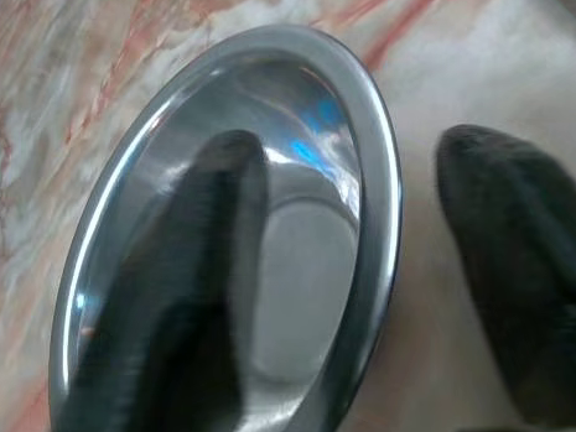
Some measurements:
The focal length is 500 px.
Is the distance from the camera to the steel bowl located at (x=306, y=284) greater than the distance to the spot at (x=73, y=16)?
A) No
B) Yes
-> A
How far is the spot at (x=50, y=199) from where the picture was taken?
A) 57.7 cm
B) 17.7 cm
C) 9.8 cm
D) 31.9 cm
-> D
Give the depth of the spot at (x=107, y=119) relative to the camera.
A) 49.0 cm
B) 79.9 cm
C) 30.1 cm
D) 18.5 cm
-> C
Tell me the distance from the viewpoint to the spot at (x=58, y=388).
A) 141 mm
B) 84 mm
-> A
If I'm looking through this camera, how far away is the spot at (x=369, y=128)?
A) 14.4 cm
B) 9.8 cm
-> B
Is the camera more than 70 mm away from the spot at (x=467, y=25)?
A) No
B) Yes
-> B
